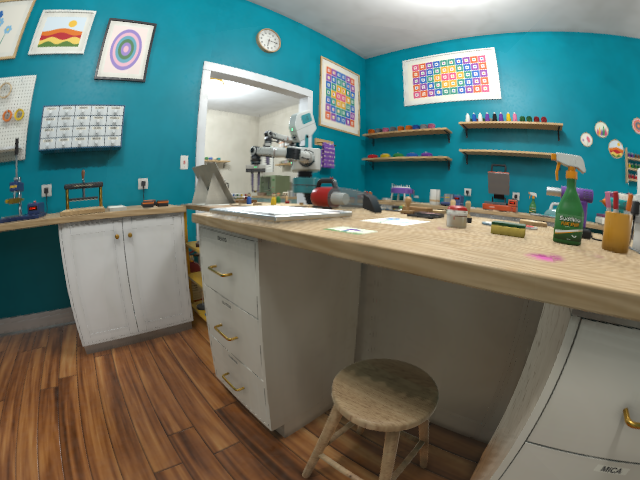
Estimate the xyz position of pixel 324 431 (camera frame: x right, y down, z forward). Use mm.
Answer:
(13, 555, 668)

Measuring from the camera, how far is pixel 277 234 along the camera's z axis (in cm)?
61.5

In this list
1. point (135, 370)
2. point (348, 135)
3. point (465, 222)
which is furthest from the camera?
point (348, 135)

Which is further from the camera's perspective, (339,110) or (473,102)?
(339,110)

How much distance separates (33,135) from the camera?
109.4 cm

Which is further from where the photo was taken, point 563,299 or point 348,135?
point 348,135

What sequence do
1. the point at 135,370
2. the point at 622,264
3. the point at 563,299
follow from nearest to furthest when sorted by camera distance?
the point at 563,299
the point at 622,264
the point at 135,370

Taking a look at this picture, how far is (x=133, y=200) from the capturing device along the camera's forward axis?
1.80 m

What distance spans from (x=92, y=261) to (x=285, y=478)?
1433 mm

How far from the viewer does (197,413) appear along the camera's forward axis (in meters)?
0.98

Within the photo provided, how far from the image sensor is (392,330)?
3.526 feet

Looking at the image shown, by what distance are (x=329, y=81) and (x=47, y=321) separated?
152.19 inches

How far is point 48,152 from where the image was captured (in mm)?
1197

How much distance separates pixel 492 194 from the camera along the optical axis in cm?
267.4

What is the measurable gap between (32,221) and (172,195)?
1229 millimetres

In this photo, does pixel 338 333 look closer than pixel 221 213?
No

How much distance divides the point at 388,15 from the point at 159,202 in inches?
119.34

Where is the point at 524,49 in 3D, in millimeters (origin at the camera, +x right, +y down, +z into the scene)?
(2357, -2195, 2013)

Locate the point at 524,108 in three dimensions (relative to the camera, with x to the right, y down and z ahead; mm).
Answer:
(2262, -1455, 2221)

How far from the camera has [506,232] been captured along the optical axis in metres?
0.59

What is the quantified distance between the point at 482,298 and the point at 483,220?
0.39m

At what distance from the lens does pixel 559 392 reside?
25.0 centimetres

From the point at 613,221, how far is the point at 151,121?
8.652ft
